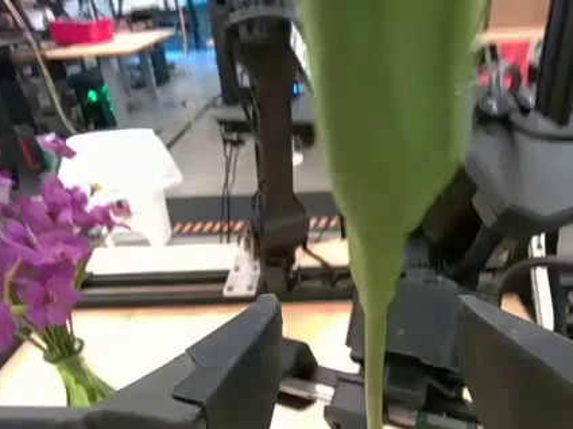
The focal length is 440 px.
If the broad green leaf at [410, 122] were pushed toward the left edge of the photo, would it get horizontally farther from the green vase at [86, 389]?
no

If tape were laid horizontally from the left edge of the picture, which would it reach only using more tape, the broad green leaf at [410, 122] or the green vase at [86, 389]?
the broad green leaf

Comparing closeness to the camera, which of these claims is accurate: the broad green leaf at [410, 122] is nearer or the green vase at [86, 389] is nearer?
the broad green leaf is nearer

